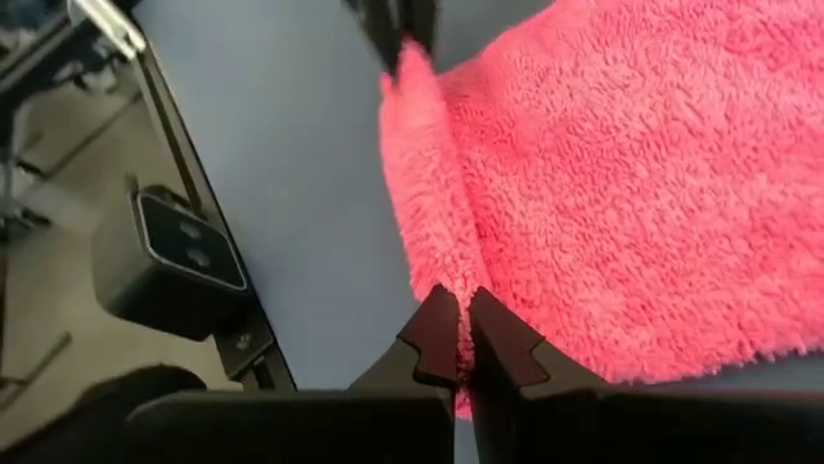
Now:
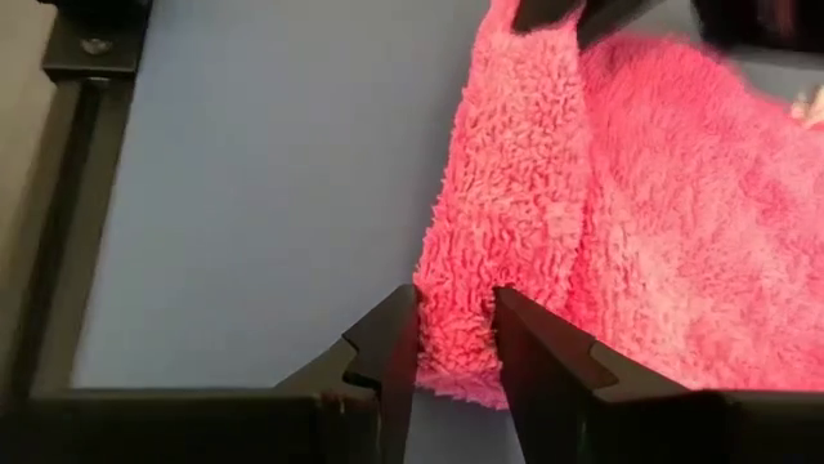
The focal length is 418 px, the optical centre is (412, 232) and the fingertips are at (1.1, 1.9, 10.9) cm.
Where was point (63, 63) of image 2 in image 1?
[237, 367]
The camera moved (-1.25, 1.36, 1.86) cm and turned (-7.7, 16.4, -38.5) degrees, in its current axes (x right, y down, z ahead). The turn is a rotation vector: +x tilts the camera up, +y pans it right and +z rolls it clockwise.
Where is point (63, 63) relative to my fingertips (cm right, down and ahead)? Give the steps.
In image 1: (237, 367)
Lens distortion: small
Without the rotation = (237, 367) rotated by (7.7, -16.4, 38.5) degrees = (45, 126)
Shift in y = 126 − 63 = 63 px
Pixels from centre = 126 − 232 = -106 px
Depth = (focal length × move down − pixels from centre × move ahead) / shift = (418 × 1.36 − (-106) × 1.86) / 63 = (568.48 − (-197.16)) / 63 = 765.64 / 63 = 12.2 cm
Right of the camera ≈ -10.4 cm
Down from the camera ≈ -5.0 cm
Offset = (right, down, depth) − fingertips = (-10.4, -5.0, 12.2) − (1.1, 1.9, 10.9) = (-11.5, -6.9, 1.3) cm
Between the fingers? no
